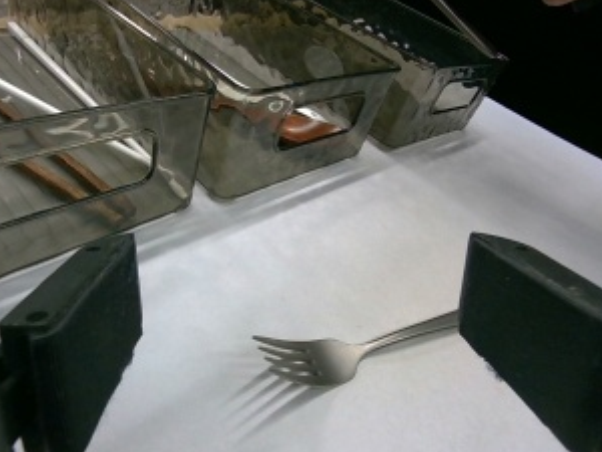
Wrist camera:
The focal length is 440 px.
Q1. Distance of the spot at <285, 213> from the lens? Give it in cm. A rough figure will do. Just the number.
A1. 28

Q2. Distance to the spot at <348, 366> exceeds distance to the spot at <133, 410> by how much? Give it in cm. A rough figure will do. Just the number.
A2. 5

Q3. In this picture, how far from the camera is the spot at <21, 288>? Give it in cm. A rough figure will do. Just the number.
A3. 18

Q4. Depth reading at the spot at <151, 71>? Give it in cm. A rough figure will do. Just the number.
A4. 24

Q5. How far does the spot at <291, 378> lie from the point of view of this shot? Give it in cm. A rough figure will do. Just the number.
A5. 19

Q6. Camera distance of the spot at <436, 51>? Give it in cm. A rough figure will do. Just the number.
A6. 48

